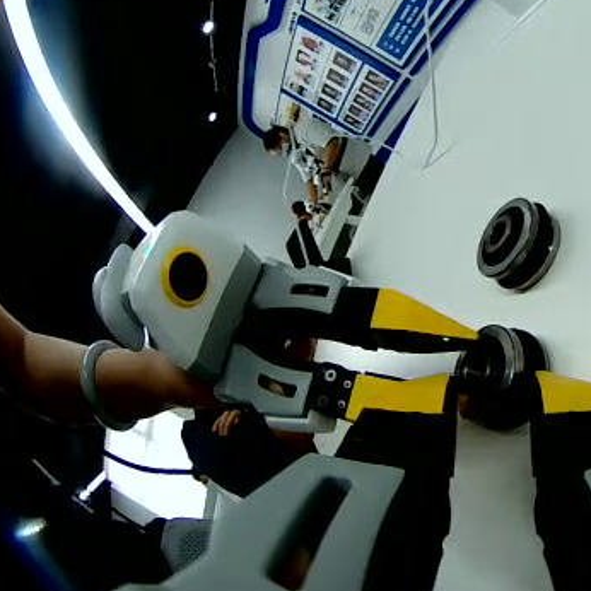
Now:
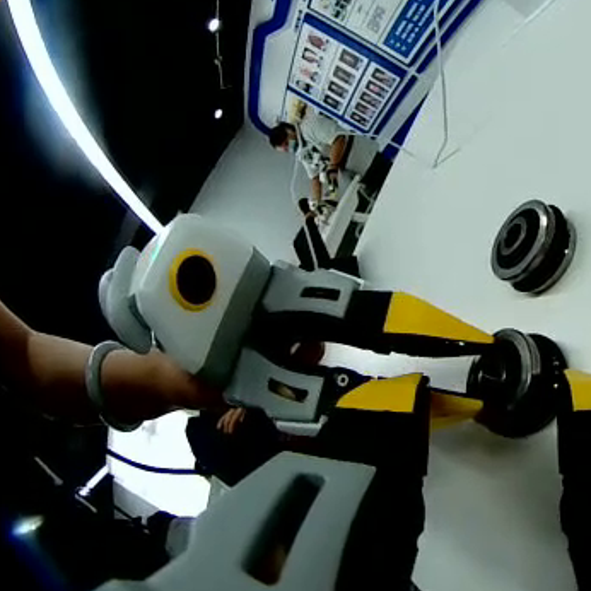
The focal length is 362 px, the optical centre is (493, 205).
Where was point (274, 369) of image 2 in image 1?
[264, 365]
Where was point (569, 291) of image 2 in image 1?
[553, 287]
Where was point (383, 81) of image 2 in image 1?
[376, 83]
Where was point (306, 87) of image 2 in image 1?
[300, 90]
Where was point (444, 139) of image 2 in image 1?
[435, 140]
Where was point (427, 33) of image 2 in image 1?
[421, 35]
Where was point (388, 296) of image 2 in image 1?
[375, 292]
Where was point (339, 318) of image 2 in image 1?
[327, 314]
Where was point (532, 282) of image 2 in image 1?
[516, 279]
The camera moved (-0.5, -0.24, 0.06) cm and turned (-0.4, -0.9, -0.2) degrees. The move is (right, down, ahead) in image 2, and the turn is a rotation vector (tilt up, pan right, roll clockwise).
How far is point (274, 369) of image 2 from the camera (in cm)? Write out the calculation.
Same point in image 1: (264, 365)
Lens distortion: too large to triangulate
Depth ≈ 12.9 cm
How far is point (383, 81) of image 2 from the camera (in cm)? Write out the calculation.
Same point in image 1: (376, 83)
Lens distortion: too large to triangulate
Depth ≈ 296.0 cm
